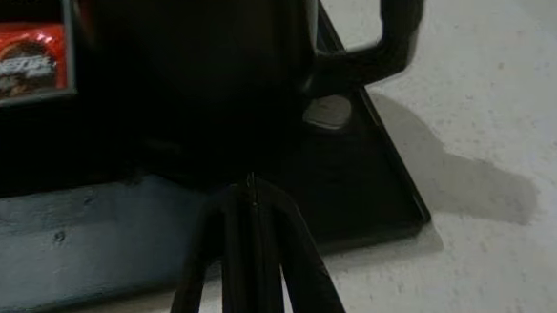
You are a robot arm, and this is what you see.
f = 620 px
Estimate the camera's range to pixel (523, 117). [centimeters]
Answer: roughly 42.1 centimeters
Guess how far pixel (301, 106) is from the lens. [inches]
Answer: roughly 14.6 inches
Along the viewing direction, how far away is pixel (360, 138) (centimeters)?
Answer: roughly 39.1 centimeters
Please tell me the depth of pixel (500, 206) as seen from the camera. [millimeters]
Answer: roughly 373 millimeters
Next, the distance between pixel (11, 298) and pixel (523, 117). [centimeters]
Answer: roughly 33.2 centimeters
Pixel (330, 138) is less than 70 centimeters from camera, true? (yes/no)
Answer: yes
